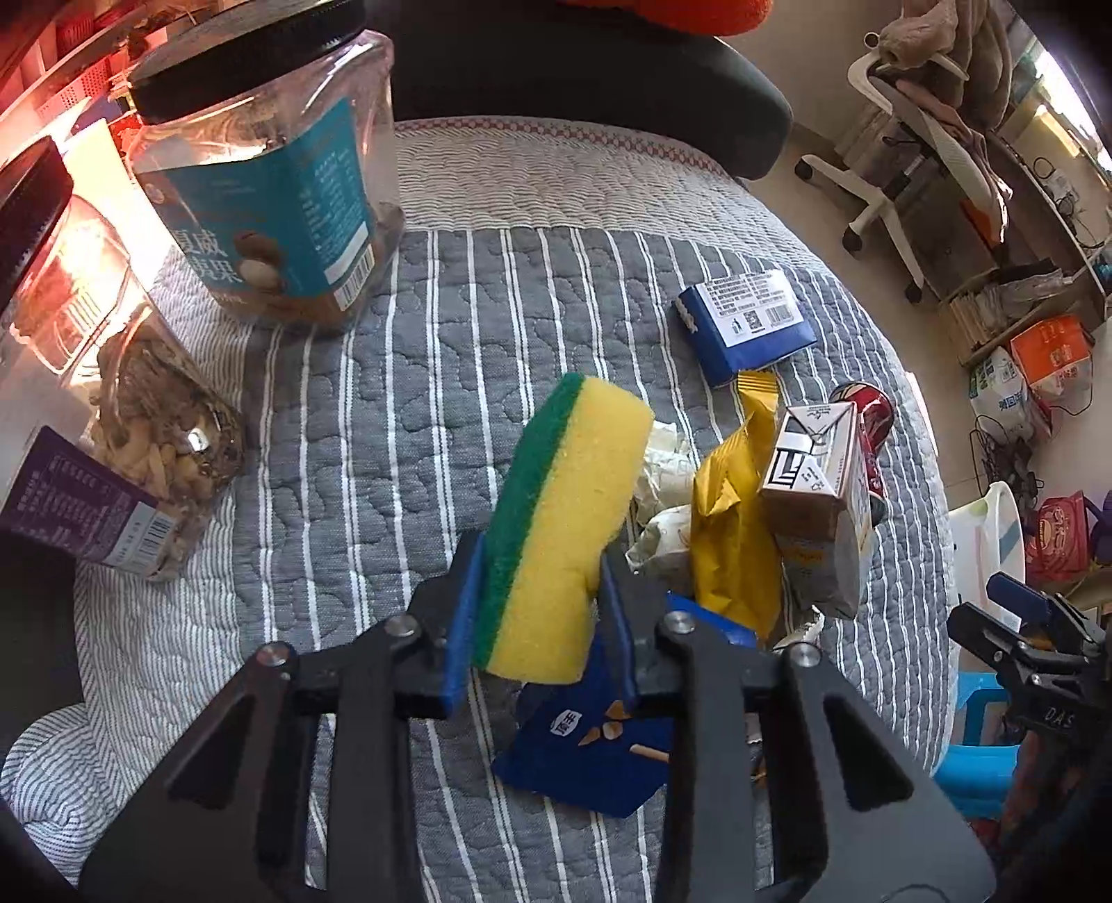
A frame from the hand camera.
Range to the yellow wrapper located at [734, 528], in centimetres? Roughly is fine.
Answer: ~15 cm
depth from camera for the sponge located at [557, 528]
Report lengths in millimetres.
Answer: ~115 mm
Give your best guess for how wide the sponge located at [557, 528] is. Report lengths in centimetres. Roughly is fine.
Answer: ~3 cm
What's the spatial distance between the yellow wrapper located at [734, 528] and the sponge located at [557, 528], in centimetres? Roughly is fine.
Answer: ~8 cm
